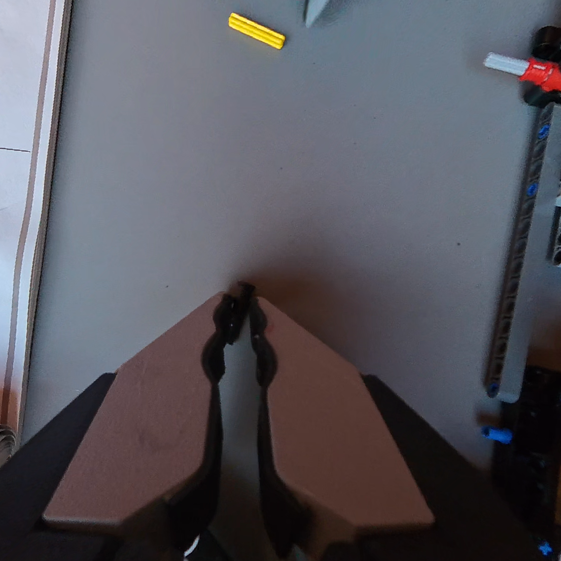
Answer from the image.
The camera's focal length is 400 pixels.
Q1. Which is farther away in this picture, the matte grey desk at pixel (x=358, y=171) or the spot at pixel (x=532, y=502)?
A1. matte grey desk at pixel (x=358, y=171)

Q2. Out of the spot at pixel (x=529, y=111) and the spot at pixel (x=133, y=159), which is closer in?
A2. spot at pixel (x=133, y=159)

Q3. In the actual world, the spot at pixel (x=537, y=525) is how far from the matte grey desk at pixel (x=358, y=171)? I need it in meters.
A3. 0.144

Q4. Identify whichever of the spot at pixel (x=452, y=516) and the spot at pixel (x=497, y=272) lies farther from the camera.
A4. spot at pixel (x=497, y=272)

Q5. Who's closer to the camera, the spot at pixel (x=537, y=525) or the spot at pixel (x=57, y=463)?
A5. spot at pixel (x=57, y=463)

